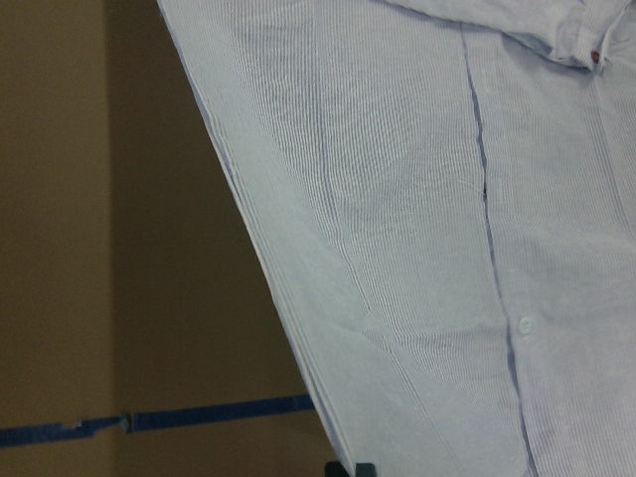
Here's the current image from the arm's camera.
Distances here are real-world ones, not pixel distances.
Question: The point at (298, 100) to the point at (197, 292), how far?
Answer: ~149 mm

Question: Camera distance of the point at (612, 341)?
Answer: ~374 mm

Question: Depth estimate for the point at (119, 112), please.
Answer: ~291 mm

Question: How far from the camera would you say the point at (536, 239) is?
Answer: ~367 mm

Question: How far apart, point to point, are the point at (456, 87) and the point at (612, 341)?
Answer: ~241 mm

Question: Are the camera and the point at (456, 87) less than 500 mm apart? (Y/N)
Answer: Y

